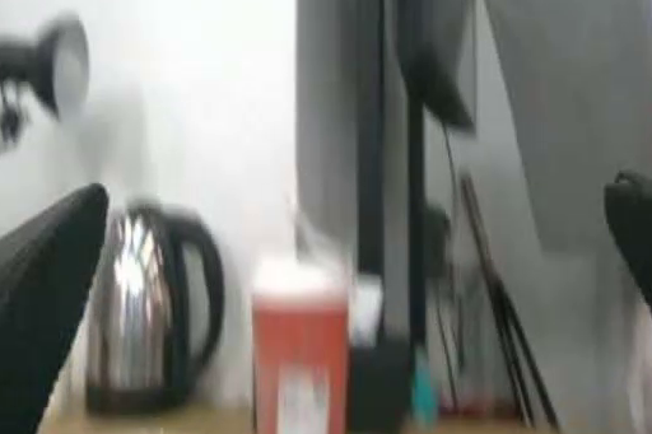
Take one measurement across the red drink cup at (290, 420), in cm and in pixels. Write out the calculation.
True size ~ 6.6 cm
Edges: (257, 420), (344, 420)
Size in pixels = 344 - 257 = 87 px
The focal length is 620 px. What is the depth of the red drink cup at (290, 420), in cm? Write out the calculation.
Depth = focal length * true size / size in pixels = 620 * 6.6 / 87 = 47.0 cm
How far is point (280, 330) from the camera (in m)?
0.459
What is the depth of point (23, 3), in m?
1.171
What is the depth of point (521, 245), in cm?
297.0
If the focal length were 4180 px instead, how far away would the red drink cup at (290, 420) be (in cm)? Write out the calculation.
Depth = focal length * true size / size in pixels = 4180 * 6.6 / 87 = 317.1 cm
